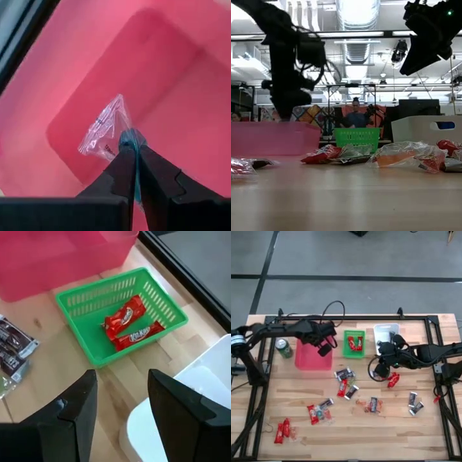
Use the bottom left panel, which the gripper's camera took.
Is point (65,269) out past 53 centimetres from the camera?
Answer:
nope
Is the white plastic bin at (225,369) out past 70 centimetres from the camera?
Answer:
nope
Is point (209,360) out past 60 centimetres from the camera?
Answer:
nope
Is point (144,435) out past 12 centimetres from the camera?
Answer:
yep
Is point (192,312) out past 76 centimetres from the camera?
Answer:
nope
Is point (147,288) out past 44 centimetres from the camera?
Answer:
nope
